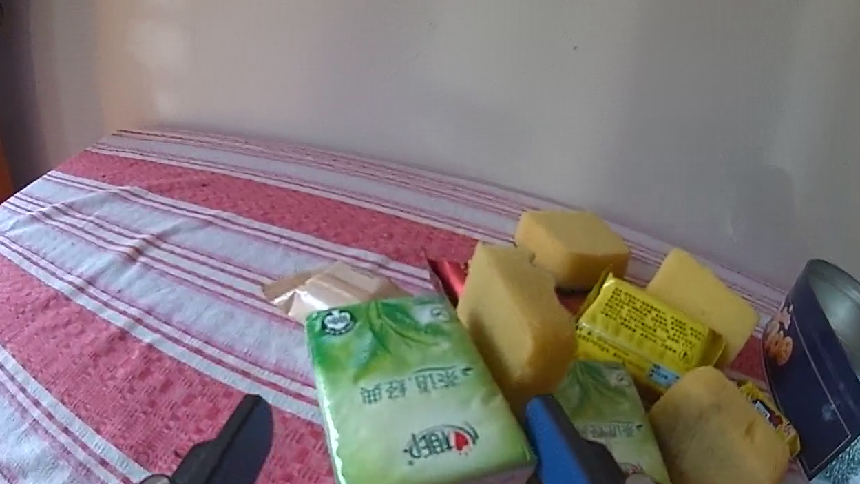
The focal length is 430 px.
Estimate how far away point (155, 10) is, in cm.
32.2
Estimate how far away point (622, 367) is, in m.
0.16
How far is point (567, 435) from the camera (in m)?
0.09
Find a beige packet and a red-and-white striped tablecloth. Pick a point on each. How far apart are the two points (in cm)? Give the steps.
Beige packet: pixel (327, 288), depth: about 19.2 cm
Red-and-white striped tablecloth: pixel (67, 343), depth: about 16.6 cm
Difference across the image: about 13.9 cm
Depth difference = 19.2 - 16.6 = 2.6 cm
Distance = sqrt(difference across the image^2 + depth difference^2) = sqrt(13.9^2 + 2.6^2) = 14.1 cm
